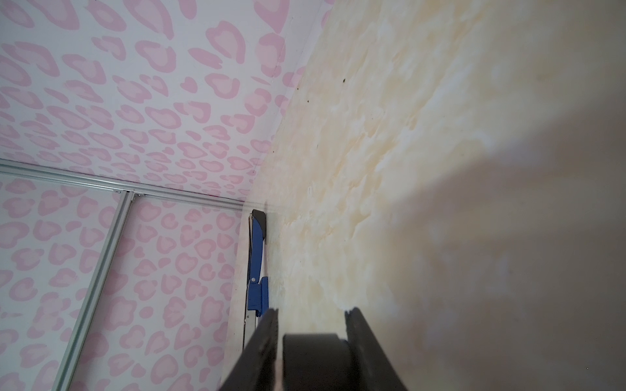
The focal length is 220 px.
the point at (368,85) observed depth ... 17.4cm
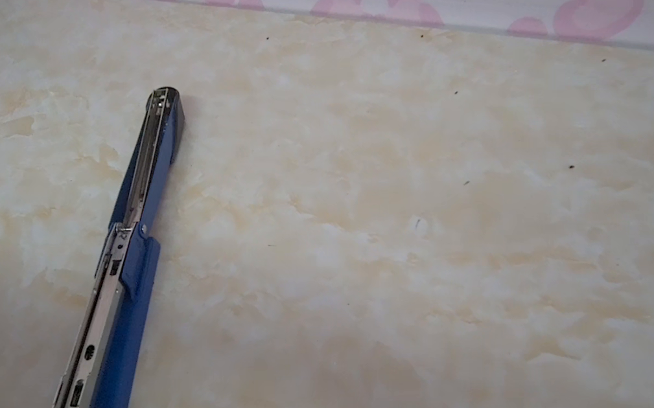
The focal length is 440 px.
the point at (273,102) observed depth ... 39.6cm
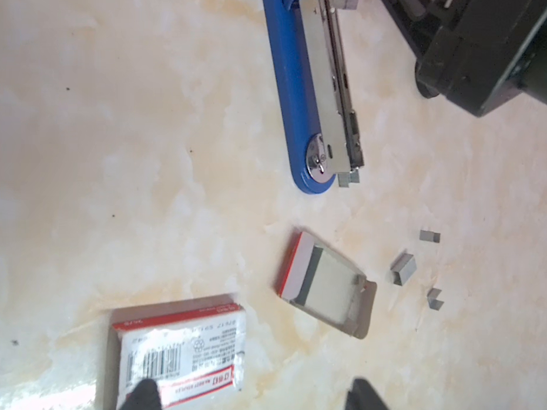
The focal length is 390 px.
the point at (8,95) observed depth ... 14.0cm
